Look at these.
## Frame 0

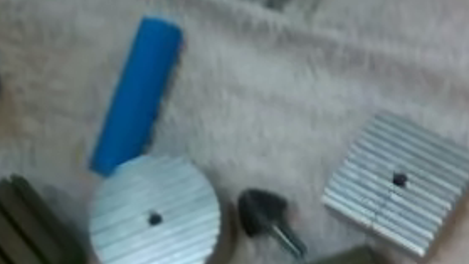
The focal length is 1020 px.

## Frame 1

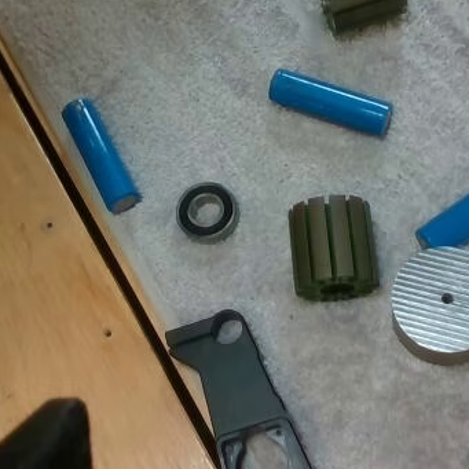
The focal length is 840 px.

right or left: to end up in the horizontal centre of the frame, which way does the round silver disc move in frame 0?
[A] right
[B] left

[A]

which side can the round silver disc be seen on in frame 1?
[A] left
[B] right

[B]

